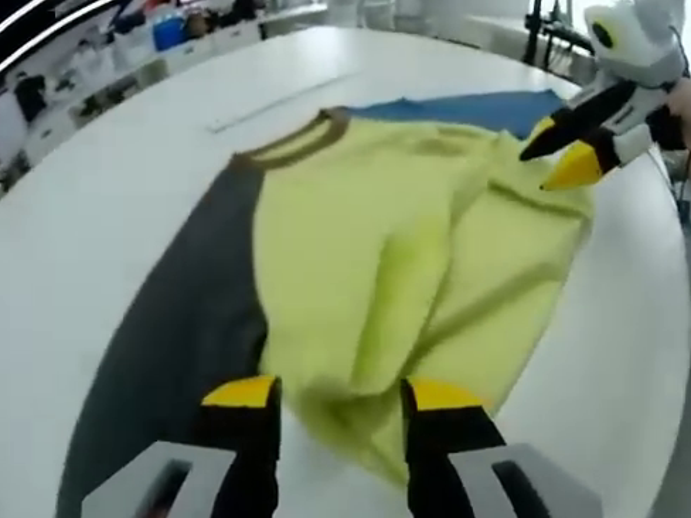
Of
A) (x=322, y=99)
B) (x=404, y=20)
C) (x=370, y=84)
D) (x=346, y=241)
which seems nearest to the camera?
(x=346, y=241)

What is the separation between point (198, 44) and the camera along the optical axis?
1.551m

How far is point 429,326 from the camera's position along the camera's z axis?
0.157 metres

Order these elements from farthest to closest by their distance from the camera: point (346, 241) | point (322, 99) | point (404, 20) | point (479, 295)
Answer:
point (404, 20) → point (322, 99) → point (346, 241) → point (479, 295)

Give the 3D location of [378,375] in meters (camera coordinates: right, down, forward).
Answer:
(0.017, 0.058, 0.141)

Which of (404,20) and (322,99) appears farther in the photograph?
(404,20)

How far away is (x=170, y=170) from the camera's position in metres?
0.296

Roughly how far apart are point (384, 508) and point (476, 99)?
0.466 m

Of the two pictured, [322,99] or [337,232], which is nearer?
[337,232]

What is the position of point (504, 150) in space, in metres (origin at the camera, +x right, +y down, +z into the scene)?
(0.164, -0.110, 0.264)

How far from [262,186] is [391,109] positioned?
7.68 inches

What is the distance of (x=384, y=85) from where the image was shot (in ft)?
1.332

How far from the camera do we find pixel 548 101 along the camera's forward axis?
15.08 inches

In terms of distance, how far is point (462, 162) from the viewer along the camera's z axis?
0.849 feet

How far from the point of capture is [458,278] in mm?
178

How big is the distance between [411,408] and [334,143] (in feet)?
0.847

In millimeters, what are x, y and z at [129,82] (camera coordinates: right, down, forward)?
(-2601, -2120, 2450)

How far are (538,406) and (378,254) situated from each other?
13.8cm

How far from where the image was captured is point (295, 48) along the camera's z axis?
653mm

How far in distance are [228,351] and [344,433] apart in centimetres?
7.8

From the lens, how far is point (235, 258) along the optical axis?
20.1 cm

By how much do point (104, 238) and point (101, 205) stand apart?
78 mm

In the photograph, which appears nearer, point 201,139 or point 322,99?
point 201,139
